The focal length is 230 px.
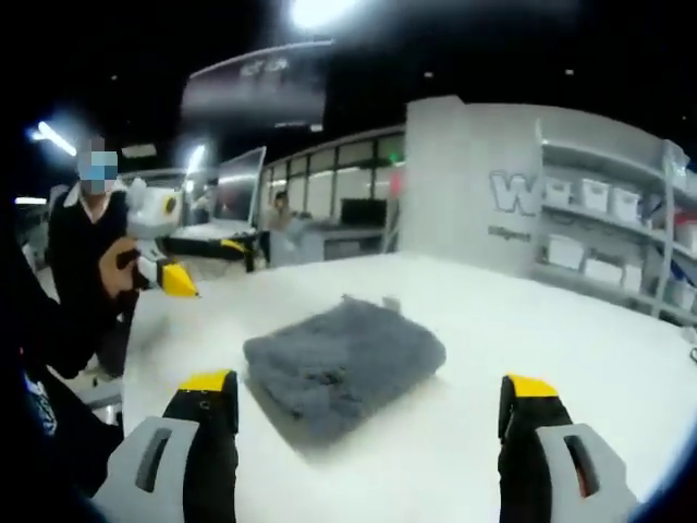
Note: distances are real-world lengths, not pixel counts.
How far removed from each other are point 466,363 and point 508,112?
308.1 centimetres

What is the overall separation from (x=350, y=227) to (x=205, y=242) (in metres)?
2.479

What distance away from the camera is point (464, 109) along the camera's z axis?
222.7 cm

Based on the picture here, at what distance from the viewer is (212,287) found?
0.512m

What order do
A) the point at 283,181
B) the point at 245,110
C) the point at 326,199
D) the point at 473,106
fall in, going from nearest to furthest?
the point at 245,110, the point at 473,106, the point at 326,199, the point at 283,181

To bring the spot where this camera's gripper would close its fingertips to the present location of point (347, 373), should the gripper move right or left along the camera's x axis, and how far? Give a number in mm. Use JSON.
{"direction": "left", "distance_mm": 24}

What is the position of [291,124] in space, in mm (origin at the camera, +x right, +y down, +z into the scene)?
(-205, -426, 549)

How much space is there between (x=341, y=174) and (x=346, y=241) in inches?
92.84

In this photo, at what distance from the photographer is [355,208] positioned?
401.8 cm

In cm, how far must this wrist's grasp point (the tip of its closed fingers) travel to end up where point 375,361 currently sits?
8.7

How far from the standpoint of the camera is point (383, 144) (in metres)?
3.650

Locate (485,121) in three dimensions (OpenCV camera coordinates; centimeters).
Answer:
(152.5, -186.2, 211.5)

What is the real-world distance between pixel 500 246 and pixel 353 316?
2.624 m

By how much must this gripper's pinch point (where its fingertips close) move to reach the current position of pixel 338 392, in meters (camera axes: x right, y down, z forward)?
(-0.031, 0.045, 0.044)

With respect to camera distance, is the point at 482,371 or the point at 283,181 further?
the point at 283,181

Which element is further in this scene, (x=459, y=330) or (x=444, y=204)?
(x=444, y=204)

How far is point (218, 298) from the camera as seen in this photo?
0.451 metres

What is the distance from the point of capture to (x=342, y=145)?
418.7 cm

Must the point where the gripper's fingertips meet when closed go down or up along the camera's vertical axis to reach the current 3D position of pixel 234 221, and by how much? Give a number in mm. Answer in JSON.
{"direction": "up", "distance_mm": 212}

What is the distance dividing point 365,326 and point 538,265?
218.1cm

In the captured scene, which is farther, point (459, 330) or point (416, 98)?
point (416, 98)

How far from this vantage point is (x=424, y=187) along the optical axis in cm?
280.2

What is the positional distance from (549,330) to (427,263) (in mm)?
647

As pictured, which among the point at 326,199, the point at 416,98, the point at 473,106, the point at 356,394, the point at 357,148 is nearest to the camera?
the point at 356,394

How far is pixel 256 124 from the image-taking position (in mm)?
561

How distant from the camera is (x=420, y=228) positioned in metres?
2.930

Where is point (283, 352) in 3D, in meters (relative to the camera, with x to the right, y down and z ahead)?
(-0.078, 0.080, 0.210)
